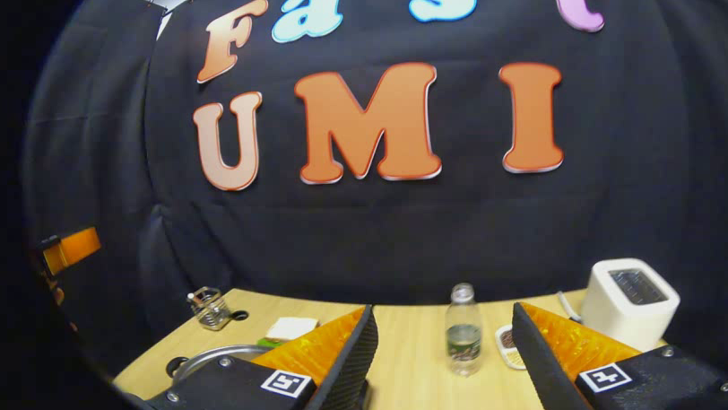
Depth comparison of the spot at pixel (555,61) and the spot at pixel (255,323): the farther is the spot at pixel (255,323).
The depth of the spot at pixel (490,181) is 64.9 cm.
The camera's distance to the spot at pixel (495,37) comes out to 54.5 cm.
